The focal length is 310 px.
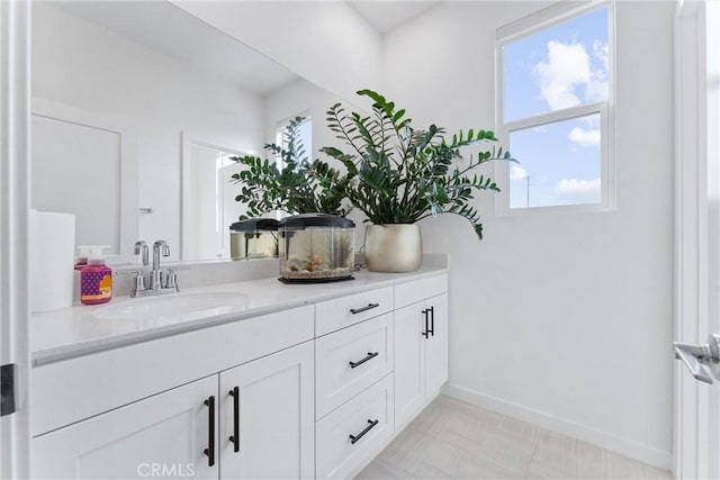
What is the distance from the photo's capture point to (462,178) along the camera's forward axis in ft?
6.01

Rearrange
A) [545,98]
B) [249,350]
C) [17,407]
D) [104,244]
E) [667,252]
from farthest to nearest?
1. [545,98]
2. [667,252]
3. [104,244]
4. [249,350]
5. [17,407]

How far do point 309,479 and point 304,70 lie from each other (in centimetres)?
195

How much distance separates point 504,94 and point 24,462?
2.25 meters

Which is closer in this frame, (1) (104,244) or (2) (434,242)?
(1) (104,244)

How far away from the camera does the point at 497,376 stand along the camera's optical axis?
182cm

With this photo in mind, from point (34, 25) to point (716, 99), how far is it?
2.09m

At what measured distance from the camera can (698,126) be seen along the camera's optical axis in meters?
1.19

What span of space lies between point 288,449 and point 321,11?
227cm

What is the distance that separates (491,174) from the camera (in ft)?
6.02

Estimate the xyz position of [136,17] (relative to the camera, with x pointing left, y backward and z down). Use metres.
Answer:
(0.83, -1.14, -0.83)

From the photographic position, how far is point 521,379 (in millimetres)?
1739

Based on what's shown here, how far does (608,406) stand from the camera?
1.50m

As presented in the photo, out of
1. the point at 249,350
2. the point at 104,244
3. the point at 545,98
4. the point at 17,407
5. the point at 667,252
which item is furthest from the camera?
the point at 545,98

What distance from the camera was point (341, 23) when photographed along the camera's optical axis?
2029 millimetres

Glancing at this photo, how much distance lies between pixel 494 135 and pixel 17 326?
1.97 meters

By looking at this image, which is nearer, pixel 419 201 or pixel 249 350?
pixel 249 350

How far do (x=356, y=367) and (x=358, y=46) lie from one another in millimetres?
2102

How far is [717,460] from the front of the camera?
0.84 m

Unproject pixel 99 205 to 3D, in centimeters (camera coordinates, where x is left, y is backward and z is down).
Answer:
(90, -105, -12)

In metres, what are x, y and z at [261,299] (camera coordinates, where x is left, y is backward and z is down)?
(0.32, -0.99, 0.19)

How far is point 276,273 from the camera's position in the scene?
1.62m
